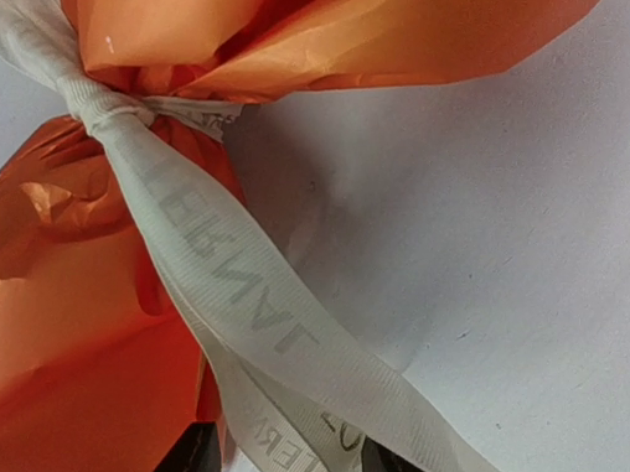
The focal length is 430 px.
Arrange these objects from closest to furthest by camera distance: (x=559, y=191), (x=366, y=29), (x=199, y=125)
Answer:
(x=366, y=29) < (x=199, y=125) < (x=559, y=191)

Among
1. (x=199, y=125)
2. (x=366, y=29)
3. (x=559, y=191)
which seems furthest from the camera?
(x=559, y=191)

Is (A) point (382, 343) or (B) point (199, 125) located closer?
(B) point (199, 125)

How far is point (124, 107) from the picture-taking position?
8.5 cm

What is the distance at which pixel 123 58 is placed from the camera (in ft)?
0.262

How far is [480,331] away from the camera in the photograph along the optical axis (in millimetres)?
144

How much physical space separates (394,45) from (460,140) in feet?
0.219

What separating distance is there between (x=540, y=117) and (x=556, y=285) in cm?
6.1

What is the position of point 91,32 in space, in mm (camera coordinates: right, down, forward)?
(-48, -44, 76)

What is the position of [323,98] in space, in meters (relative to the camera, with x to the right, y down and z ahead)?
(0.003, -0.047, 0.140)

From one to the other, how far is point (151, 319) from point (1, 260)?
0.135 feet

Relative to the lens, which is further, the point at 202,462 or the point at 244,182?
the point at 244,182

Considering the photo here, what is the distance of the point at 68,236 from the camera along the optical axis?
0.091 m

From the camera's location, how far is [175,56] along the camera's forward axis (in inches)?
3.15

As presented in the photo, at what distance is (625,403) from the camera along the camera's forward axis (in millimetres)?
141

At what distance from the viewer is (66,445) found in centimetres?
9.9

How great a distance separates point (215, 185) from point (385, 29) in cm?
4.8

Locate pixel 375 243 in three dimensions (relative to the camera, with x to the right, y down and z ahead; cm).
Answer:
(2.0, 0.3, 14.4)

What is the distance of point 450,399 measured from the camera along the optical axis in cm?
14.9

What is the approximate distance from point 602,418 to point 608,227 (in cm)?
8.2

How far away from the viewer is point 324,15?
74 millimetres

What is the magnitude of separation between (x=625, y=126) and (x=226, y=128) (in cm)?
15.0

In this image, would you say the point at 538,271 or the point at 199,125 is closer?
the point at 199,125
